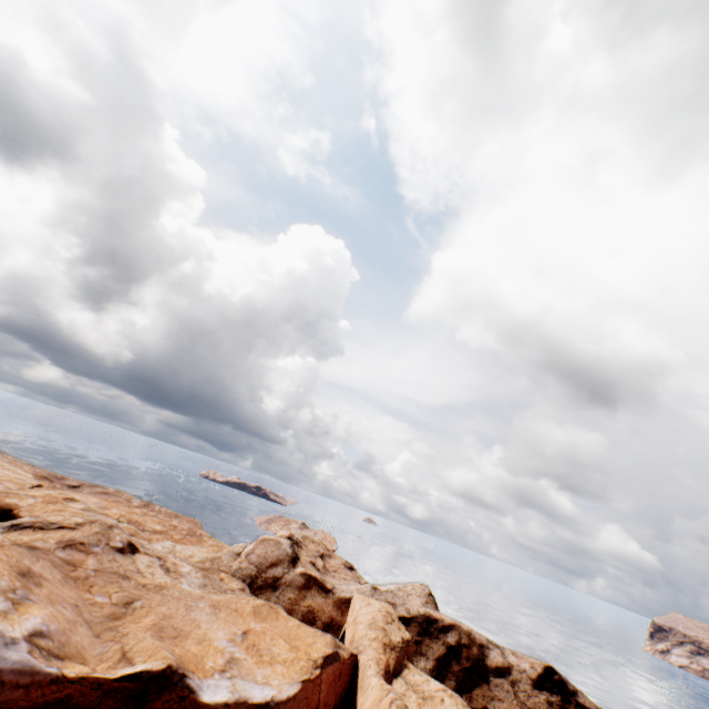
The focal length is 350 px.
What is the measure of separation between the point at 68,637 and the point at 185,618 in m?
8.87

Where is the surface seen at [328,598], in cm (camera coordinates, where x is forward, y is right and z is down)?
(3762, -276, 2593)

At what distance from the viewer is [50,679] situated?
1309cm

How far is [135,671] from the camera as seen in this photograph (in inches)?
587

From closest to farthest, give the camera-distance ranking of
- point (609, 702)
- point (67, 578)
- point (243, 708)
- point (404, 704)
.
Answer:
point (243, 708) → point (67, 578) → point (404, 704) → point (609, 702)

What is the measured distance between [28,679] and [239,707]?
891 centimetres

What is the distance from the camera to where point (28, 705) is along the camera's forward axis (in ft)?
42.0

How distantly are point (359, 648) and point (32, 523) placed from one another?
24.8 metres

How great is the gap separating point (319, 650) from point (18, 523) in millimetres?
21381

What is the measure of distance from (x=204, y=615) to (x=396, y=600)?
24.2 meters

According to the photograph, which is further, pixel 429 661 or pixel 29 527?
pixel 429 661

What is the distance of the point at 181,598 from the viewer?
976 inches

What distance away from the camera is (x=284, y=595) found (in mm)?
37844

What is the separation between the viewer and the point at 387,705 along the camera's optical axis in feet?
72.6

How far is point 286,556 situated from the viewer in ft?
135

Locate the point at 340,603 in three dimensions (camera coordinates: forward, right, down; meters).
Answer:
(37.47, -1.46, 26.29)

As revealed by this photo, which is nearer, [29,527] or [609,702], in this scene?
[29,527]

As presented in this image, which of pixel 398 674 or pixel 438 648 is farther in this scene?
pixel 438 648

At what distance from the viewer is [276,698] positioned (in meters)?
18.0

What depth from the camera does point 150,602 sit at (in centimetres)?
2284

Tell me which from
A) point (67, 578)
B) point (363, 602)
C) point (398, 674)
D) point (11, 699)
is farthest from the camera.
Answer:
point (363, 602)

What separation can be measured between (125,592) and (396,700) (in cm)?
1858

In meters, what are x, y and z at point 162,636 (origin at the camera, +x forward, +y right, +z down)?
(19.77, -10.72, 15.72)
